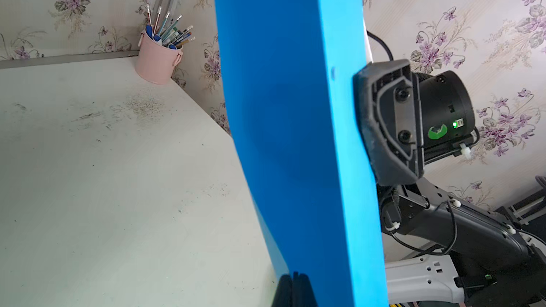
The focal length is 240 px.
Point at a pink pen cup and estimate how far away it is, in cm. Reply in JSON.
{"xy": [158, 58], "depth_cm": 65.9}
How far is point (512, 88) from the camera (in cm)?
51.3
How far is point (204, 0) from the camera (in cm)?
69.2
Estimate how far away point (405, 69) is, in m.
0.139
